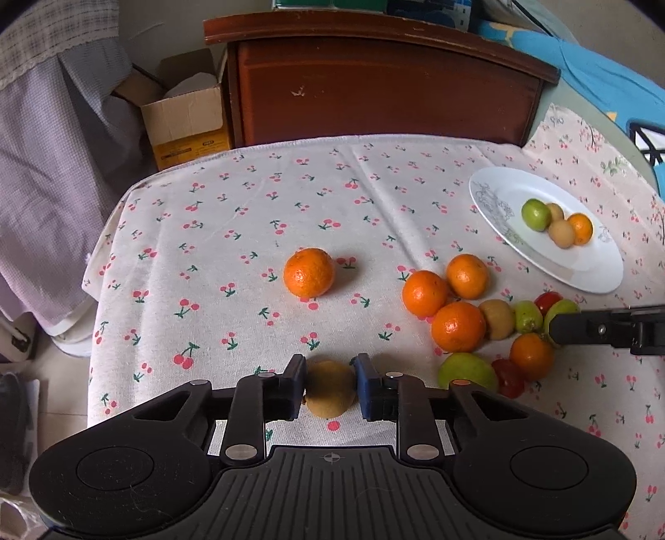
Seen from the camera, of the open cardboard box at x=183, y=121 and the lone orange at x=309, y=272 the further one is the open cardboard box.
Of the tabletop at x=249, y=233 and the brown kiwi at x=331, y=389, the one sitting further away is the tabletop.
